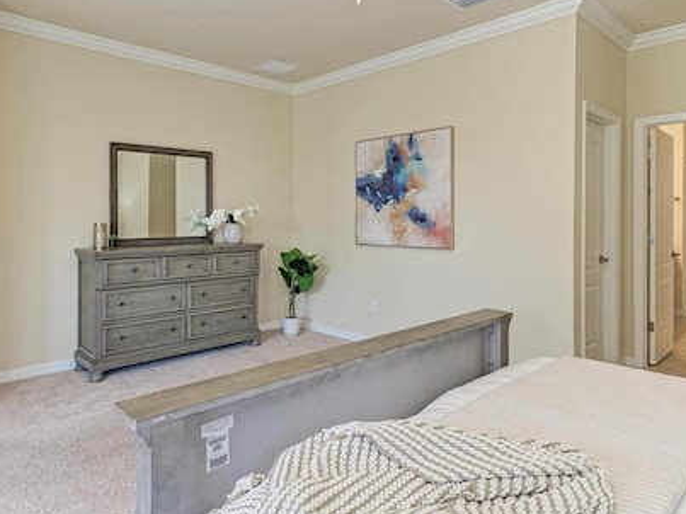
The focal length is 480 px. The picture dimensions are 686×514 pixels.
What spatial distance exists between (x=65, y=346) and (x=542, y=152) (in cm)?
388

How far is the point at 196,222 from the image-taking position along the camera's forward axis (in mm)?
4323

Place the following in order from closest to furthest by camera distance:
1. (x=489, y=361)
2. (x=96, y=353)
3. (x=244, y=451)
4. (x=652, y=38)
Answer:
(x=244, y=451) → (x=489, y=361) → (x=96, y=353) → (x=652, y=38)

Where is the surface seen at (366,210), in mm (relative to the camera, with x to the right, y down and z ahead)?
(201, -458, 4635)

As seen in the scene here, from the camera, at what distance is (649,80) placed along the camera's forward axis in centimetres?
412

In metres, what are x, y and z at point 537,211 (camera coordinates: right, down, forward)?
(1.35, -0.34, 3.66)

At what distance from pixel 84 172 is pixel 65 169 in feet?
0.49

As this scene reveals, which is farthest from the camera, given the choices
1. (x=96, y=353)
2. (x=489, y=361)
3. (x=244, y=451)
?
(x=96, y=353)

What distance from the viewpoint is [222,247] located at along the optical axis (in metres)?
4.12

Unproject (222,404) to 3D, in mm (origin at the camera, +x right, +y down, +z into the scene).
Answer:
(-307, 364, 1202)

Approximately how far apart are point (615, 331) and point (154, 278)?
365 centimetres

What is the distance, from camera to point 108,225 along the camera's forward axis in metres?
3.74

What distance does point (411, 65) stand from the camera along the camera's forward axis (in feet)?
14.0

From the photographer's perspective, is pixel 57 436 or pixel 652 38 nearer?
pixel 57 436

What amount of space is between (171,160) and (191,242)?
78 cm

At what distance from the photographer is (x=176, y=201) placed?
166 inches

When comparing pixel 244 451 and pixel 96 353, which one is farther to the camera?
pixel 96 353

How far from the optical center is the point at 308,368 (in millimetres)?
1440

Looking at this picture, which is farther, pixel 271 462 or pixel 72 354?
pixel 72 354

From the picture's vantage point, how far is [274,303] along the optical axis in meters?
5.20

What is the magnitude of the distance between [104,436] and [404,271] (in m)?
2.76

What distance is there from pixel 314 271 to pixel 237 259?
92 centimetres

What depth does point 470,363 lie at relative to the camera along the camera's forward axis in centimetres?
226
